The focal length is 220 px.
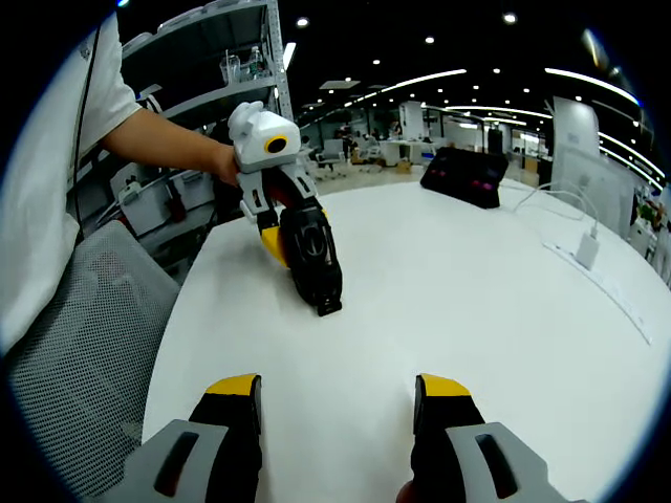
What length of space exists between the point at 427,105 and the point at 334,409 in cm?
625.1

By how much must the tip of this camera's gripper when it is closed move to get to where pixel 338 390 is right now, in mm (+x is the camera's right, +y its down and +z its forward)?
(-4, 25, 14)

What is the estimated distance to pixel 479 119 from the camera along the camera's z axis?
3.608 metres

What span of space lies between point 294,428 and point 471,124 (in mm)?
5977

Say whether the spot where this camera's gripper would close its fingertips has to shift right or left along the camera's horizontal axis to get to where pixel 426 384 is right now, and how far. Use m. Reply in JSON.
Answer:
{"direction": "right", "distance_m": 0.038}

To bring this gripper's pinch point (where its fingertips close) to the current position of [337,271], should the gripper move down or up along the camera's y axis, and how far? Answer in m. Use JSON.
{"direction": "up", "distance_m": 0.057}

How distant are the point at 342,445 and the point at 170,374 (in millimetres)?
173

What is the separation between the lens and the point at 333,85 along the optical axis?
3.962m

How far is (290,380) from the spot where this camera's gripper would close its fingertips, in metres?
0.053

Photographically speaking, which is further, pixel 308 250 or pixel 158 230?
pixel 158 230

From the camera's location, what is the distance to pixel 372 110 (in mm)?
4628

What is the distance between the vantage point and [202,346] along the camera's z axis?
7.31 inches

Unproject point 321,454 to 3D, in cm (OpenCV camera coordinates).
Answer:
(-1.0, 11.5, 10.0)

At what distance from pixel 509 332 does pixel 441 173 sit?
0.490m

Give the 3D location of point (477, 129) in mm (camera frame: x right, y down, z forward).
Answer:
(3300, -3245, 3715)

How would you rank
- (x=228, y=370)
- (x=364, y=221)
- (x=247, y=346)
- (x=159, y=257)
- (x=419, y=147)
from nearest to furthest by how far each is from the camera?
(x=228, y=370) → (x=247, y=346) → (x=364, y=221) → (x=159, y=257) → (x=419, y=147)

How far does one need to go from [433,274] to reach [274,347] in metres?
0.184

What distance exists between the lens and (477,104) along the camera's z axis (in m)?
3.486

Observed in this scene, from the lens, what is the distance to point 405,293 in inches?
8.61

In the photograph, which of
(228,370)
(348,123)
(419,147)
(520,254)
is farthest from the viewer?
(348,123)

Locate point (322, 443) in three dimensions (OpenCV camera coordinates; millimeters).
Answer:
(-9, 110, 106)

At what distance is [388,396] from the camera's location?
0.129m

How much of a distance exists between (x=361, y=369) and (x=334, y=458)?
0.231 feet

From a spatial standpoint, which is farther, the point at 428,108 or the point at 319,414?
the point at 428,108

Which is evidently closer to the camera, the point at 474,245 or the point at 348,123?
the point at 474,245

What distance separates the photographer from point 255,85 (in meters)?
0.643

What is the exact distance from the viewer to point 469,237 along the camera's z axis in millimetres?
296
